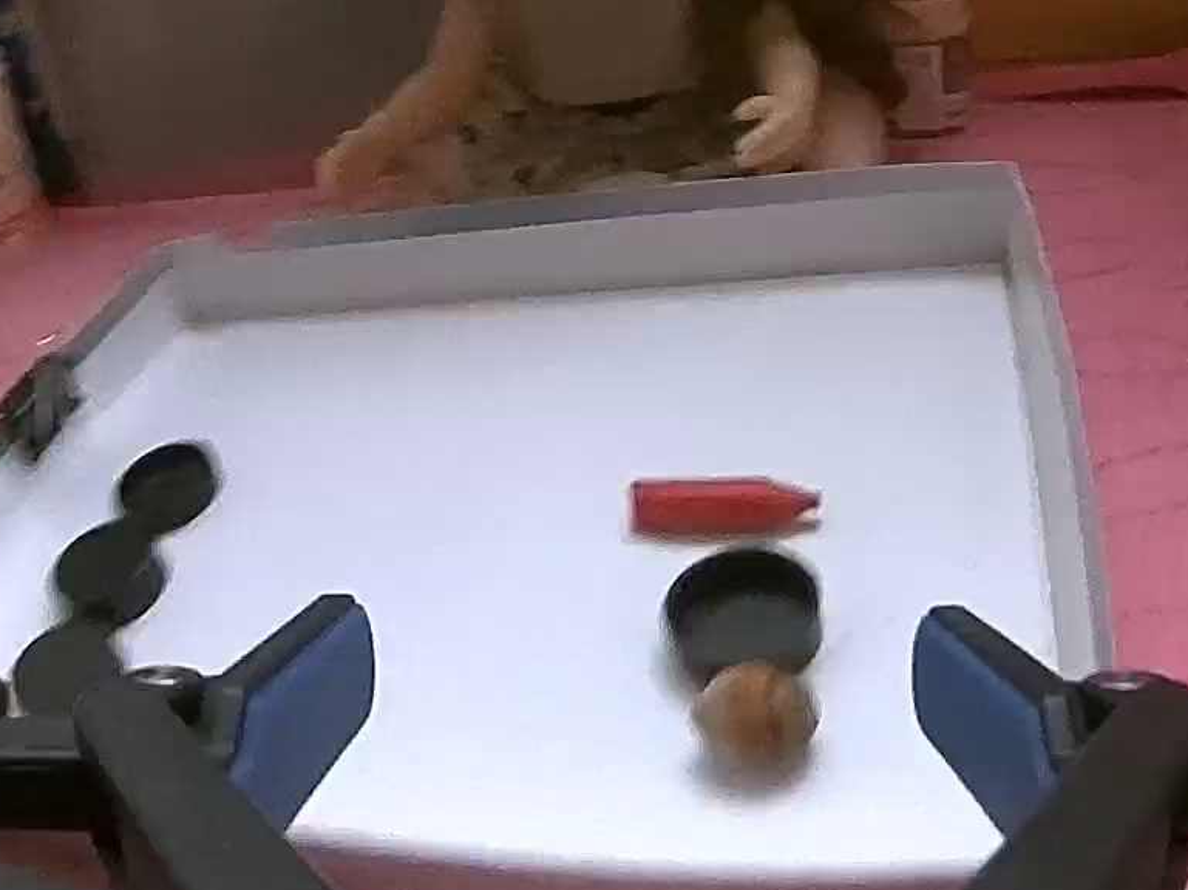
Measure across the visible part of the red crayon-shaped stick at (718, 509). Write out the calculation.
Actual size ≈ 4.6 cm
Edge pixels: (627, 509), (819, 509)
Apparent size = 819 − 627 = 192 px
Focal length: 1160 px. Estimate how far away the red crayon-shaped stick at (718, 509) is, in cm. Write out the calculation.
Depth = focal length × actual size / apparent size = 1160 × 4.6 / 192 = 27.8 cm
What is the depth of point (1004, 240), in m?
0.336
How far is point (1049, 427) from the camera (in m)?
0.254
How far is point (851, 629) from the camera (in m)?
0.240
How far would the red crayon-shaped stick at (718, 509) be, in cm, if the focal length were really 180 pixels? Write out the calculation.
Depth = focal length × actual size / apparent size = 180 × 4.6 / 192 = 4.3 cm
